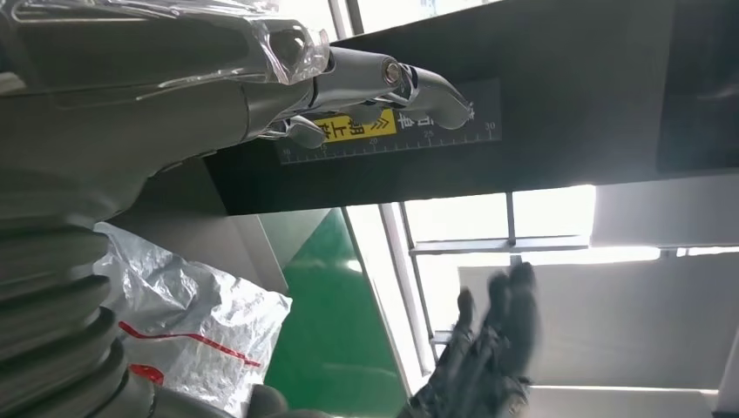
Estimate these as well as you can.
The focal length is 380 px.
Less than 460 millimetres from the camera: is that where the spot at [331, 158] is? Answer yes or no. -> yes
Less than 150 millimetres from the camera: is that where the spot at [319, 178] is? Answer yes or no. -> no
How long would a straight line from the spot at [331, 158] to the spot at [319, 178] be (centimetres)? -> around 2.6 centimetres
